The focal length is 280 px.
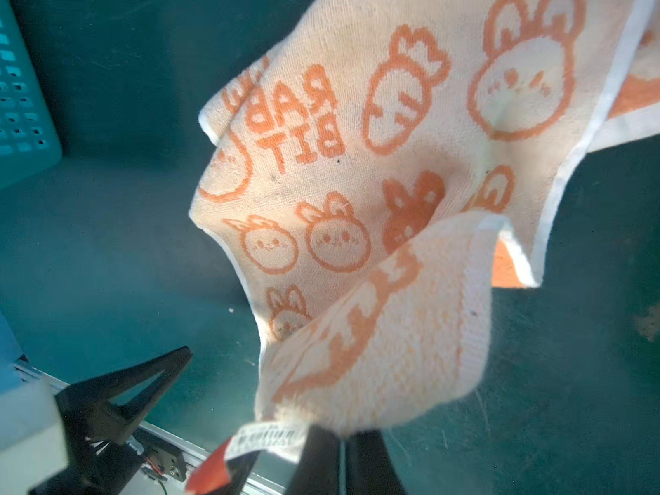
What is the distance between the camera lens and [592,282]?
15.6 cm

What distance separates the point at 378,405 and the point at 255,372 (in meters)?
0.265

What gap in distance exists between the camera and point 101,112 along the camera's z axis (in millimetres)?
234

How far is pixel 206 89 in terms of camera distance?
19.1cm

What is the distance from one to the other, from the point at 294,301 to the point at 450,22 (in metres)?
0.194

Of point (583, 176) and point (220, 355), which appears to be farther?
point (220, 355)

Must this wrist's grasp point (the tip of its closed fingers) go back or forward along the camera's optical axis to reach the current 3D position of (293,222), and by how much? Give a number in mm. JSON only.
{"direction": "forward", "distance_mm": 101}

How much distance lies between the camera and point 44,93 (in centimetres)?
24.8

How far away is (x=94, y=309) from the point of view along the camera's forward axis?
0.375 m

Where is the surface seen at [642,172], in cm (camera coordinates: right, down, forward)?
(15.2, -3.4, 12.9)

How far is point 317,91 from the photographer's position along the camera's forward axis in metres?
0.155

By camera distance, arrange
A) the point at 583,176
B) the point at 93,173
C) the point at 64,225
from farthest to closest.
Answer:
the point at 64,225, the point at 93,173, the point at 583,176

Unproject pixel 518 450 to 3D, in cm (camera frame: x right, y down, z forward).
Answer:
(14.9, 14.9, 22.3)

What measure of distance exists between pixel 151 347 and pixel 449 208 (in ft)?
1.260

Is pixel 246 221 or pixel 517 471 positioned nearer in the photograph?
pixel 246 221

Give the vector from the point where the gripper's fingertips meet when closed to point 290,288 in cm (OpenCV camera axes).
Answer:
(-3.2, -1.5, 12.9)

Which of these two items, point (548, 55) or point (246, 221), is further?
point (246, 221)

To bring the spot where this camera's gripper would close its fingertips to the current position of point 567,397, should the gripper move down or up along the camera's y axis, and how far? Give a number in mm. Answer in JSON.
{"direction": "down", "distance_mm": 50}

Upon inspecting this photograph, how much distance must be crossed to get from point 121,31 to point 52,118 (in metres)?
0.126

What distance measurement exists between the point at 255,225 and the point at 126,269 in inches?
7.90

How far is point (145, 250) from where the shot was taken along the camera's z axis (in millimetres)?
287

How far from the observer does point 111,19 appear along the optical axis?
0.643ft

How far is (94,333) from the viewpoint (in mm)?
401

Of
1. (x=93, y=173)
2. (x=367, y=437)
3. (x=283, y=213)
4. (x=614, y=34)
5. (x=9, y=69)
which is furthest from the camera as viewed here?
(x=93, y=173)

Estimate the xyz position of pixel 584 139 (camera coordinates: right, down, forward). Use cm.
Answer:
(10.4, -4.1, 10.9)

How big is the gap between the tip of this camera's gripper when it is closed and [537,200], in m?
0.114

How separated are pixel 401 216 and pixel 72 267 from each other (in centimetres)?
40.8
